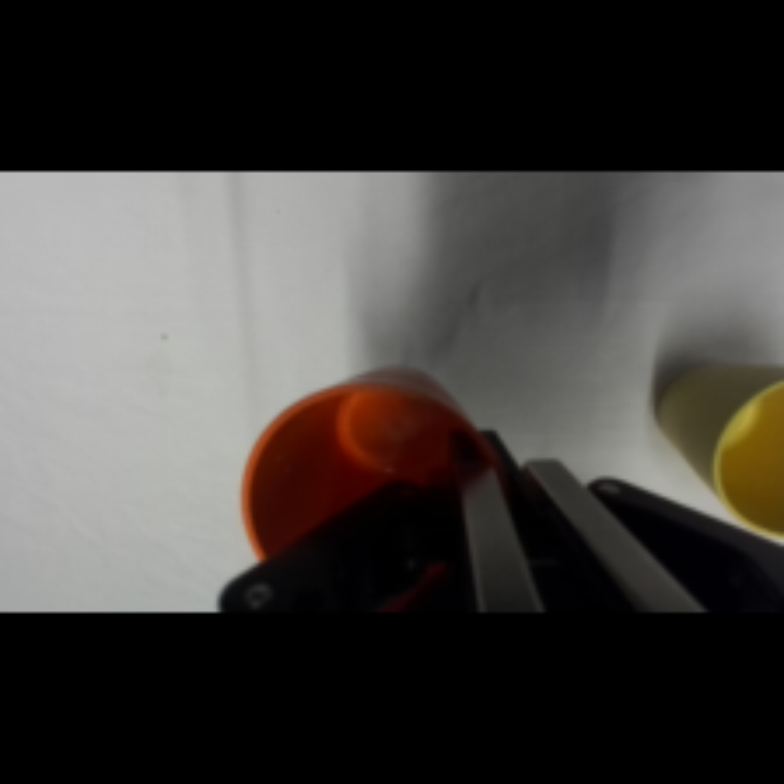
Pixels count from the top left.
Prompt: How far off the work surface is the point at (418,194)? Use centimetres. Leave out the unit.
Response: 0.0

